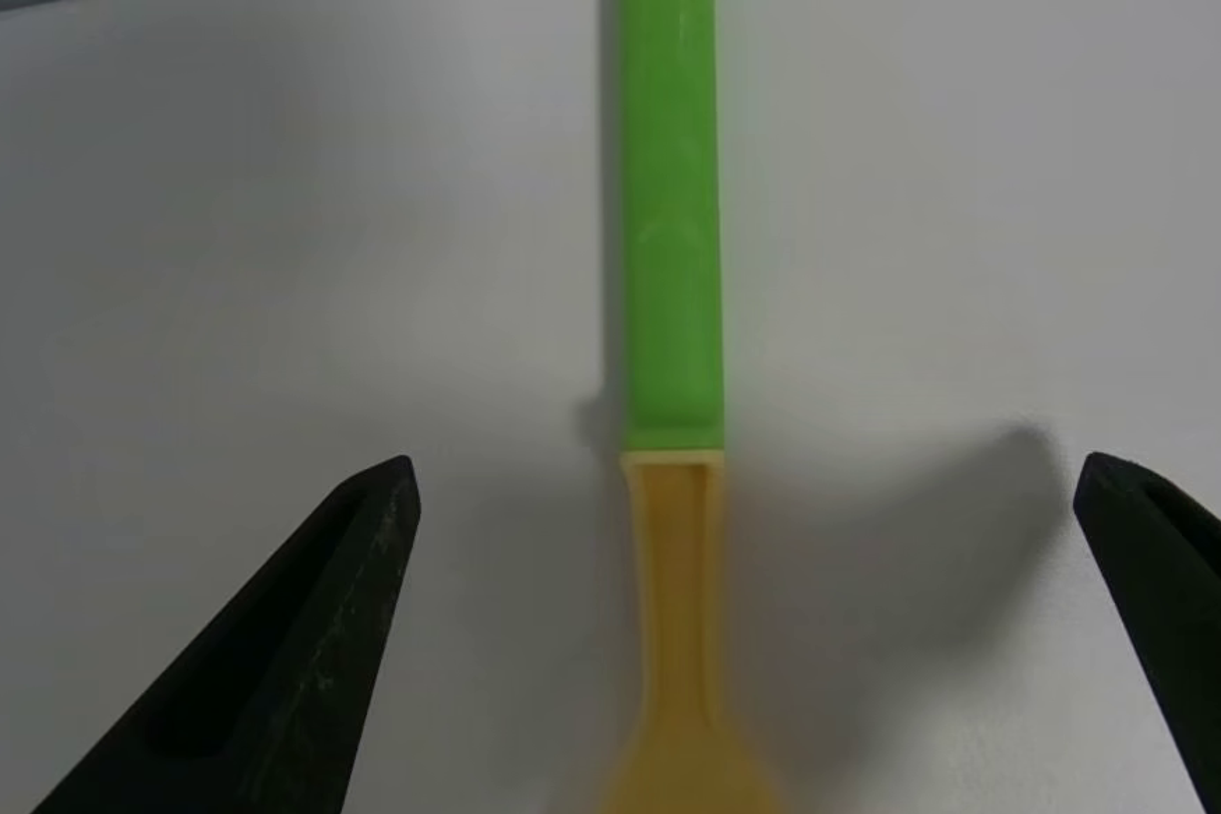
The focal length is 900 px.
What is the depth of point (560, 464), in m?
0.148
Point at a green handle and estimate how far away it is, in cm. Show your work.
Position in the image: (695, 353)
Opposite edges: (623, 225), (717, 224)
Apparent size = sqrt((717 - 623)^2 + (225 - 224)^2) = 94 px
True size: about 1.4 cm
Distance from the camera = focal length * true size / apparent size = 900 * 1.4 / 94 = 13.4 cm
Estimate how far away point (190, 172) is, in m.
0.151
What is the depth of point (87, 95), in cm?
15.2
